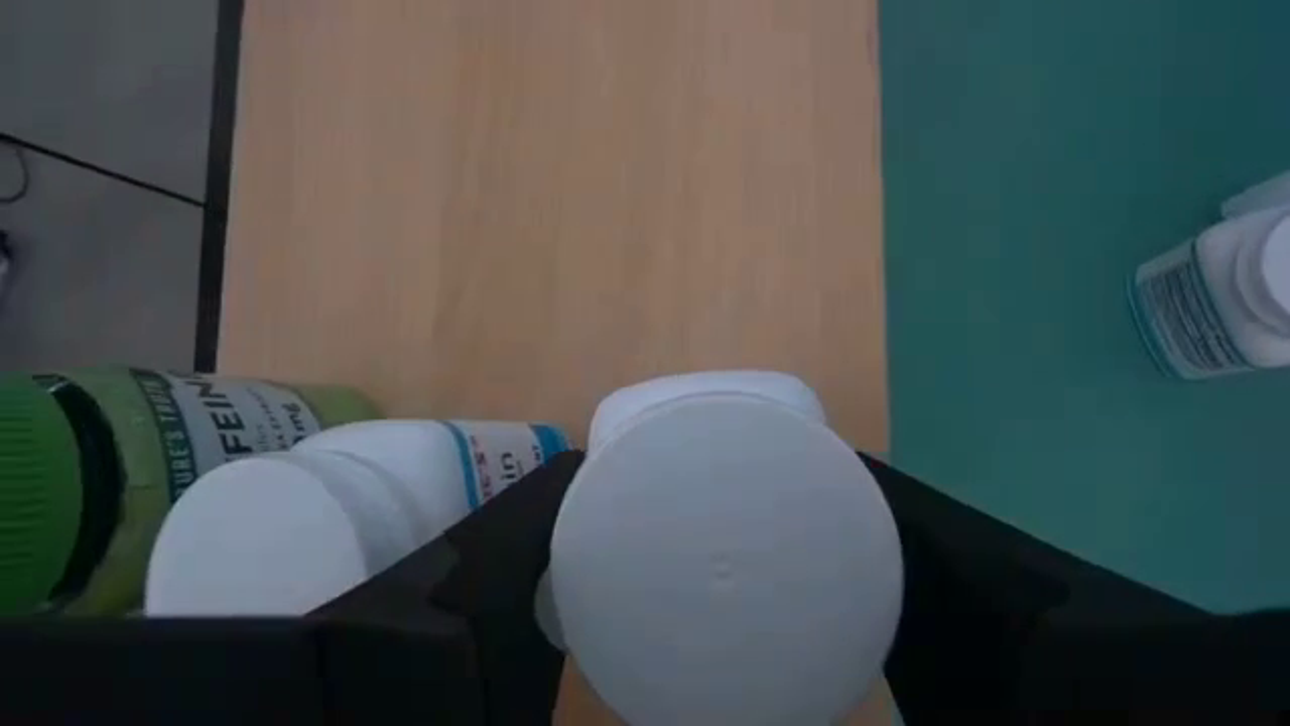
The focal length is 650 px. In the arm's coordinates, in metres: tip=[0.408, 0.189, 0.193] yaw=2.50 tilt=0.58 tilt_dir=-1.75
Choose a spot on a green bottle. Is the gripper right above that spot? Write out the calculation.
Green bottle: pixel (113, 432)
Where the gripper would land: (711, 482)
Gap right in the picture ≈ -0.096 m
Gap up in the picture ≈ 0.008 m
Picture right, in the arm's axes = (cos(yaw), sin(yaw)) = (cos(2.50), sin(2.50)) = (-0.801, 0.598)
Picture up, in the arm's axes = (-sin(yaw), cos(yaw)) = (-0.598, -0.801)
Move = gap right × picture right + gap up × picture up = -0.096 × (-0.801, 0.598) + 0.008 × (-0.598, -0.801) = (0.072, -0.064) m
Target = tip + move = (0.408, 0.189) + (0.072, -0.064) = (0.480, 0.125) m
Distance to move = √(0.072² + (-0.064)²) = 0.096 m
Lined up (within 0.02 m)? 0.096 ≥ 0.02, so no
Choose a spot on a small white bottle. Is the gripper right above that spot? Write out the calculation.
Small white bottle: pixel (728, 577)
Where the gripper would land: (711, 482)
Gap right in the picture ≈ 0.009 m
Gap up in the picture ≈ -0.011 m
Picture right, in the arm's axes = (cos(yaw), sin(yaw)) = (cos(2.50), sin(2.50)) = (-0.801, 0.598)
Picture up, in the arm's axes = (-sin(yaw), cos(yaw)) = (-0.598, -0.801)
Move = gap right × picture right + gap up × picture up = 0.009 × (-0.801, 0.598) + (-0.011) × (-0.598, -0.801) = (-0.001, 0.014) m
Target = tip + move = (0.408, 0.189) + (-0.001, 0.014) = (0.407, 0.203) m
Distance to move = √((-0.001)² + 0.014²) = 0.014 m
Lined up (within 0.02 m)? 0.014 < 0.02, so yes
